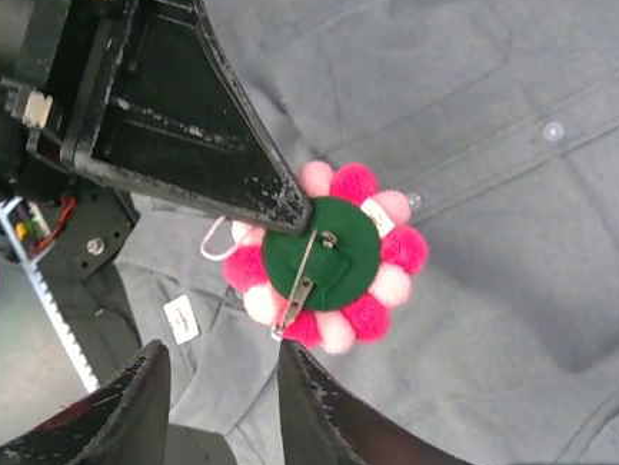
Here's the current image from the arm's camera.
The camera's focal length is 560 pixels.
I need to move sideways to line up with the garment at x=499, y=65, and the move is 6.5 inches to the right.
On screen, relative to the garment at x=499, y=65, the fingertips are lower.
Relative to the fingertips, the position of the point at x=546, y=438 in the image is lower.
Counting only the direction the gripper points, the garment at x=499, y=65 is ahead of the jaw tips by 9.2 inches.
